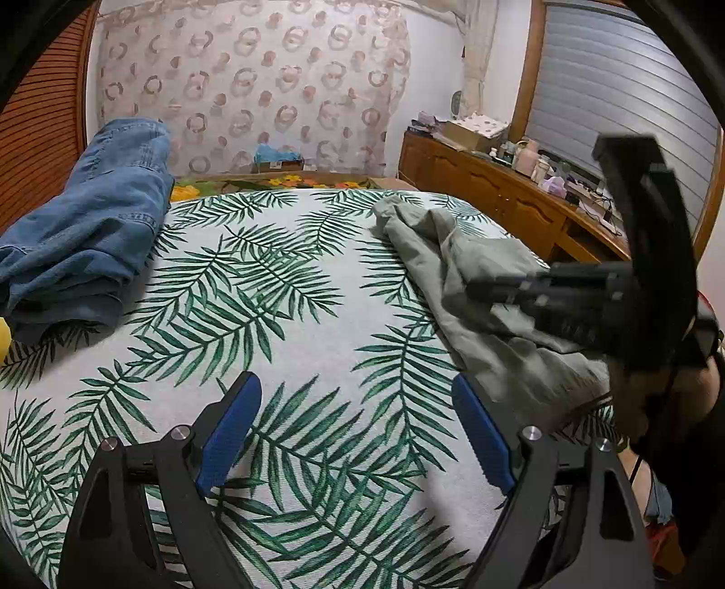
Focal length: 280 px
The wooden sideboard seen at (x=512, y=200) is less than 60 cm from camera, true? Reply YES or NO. NO
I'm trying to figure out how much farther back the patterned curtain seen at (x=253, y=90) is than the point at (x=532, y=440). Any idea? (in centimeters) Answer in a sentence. The patterned curtain seen at (x=253, y=90) is more remote from the camera than the point at (x=532, y=440) by 134.5 cm.
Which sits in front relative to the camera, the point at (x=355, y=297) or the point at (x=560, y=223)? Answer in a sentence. Looking at the point at (x=355, y=297) and the point at (x=560, y=223), what sits nearer the lens is the point at (x=355, y=297).
